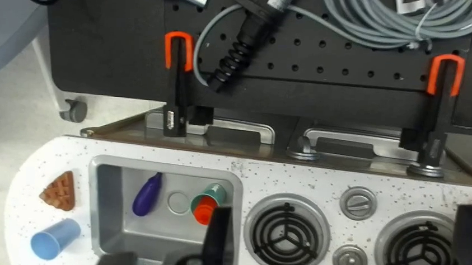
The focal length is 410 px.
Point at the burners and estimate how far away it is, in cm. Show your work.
Location: (286, 236)
Edge pixels: (246, 234), (328, 234)
Apparent size = 328 − 246 = 82 px
Real size ≈ 12.5 cm
Distance = focal length × real size / apparent size = 410 × 12.5 / 82 = 62.5 cm
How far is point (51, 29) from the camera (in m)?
0.450
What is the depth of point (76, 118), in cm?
120.4
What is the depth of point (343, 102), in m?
0.436
